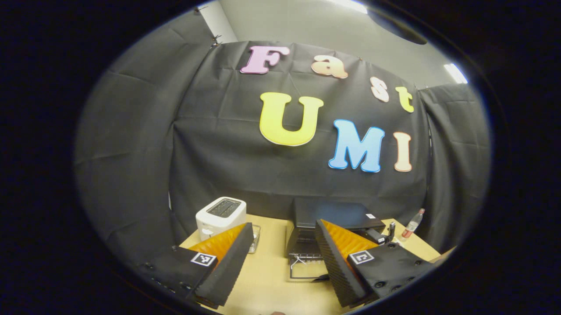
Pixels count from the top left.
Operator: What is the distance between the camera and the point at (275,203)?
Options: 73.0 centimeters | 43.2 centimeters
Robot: 73.0 centimeters
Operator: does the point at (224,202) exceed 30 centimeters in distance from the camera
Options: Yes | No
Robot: Yes
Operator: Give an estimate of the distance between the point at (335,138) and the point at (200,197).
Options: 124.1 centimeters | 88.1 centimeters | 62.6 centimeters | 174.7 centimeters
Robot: 88.1 centimeters
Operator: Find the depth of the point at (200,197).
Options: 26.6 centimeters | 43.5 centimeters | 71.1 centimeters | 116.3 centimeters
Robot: 71.1 centimeters
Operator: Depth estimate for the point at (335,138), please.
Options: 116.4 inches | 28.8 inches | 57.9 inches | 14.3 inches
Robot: 28.8 inches
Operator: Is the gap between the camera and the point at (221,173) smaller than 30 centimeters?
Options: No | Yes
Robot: No
